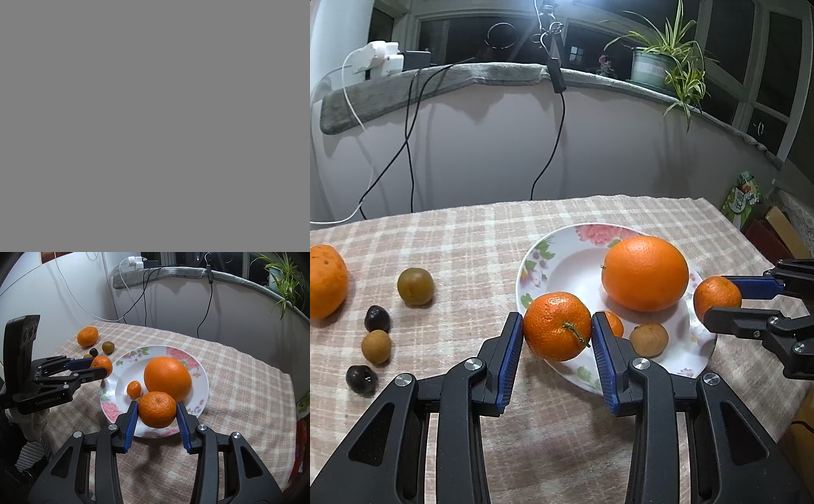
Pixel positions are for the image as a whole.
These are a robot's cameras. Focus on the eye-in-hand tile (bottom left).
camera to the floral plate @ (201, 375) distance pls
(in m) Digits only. 0.188
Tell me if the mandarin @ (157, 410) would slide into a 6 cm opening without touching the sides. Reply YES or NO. YES.
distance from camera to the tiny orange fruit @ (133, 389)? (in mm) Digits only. 191
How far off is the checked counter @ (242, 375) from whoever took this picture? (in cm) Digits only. 21.3
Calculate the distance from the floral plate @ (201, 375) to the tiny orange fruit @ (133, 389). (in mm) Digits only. 114
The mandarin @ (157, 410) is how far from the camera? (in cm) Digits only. 10.4
